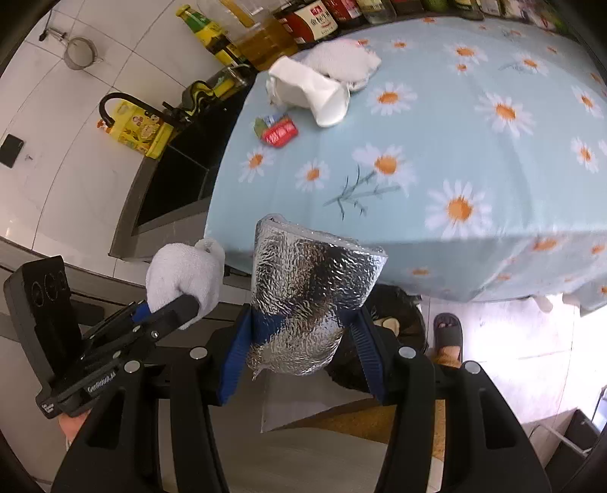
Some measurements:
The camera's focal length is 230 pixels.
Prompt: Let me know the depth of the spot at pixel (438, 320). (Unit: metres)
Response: The camera is 0.82 metres from the spot at pixel (438, 320).

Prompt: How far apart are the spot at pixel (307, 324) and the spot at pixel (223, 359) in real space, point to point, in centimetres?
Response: About 4 centimetres, straight-line.

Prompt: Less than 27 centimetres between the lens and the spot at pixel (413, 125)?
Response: Yes.

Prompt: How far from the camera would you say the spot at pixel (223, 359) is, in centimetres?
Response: It's 7 centimetres away.

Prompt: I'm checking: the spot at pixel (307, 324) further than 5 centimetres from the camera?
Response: Yes.

